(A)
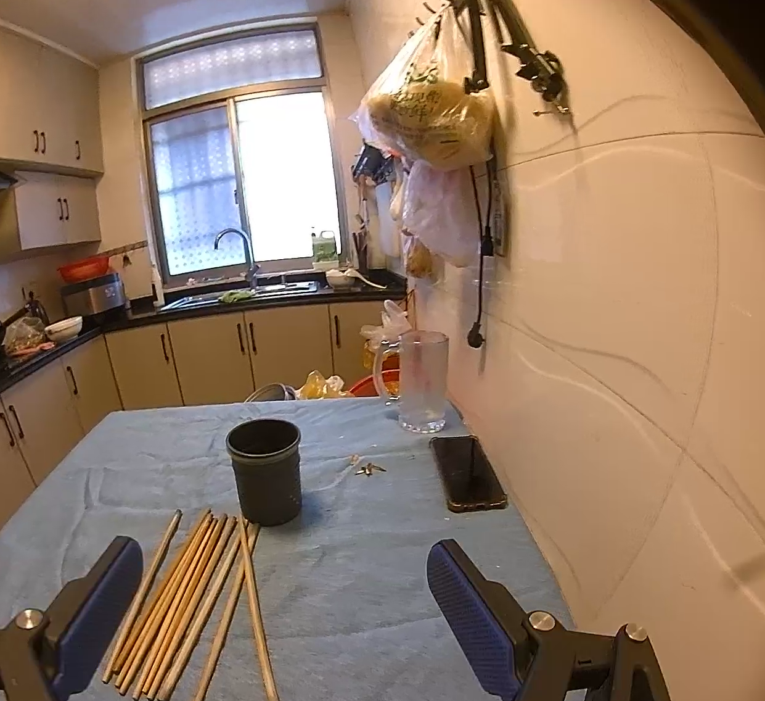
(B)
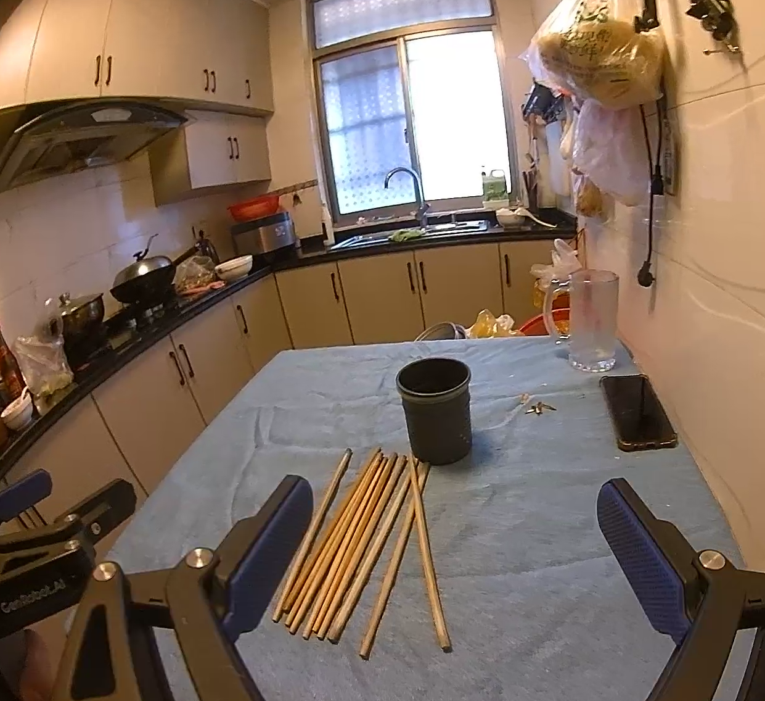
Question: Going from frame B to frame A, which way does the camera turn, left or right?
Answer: right

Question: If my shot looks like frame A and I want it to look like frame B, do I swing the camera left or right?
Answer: left

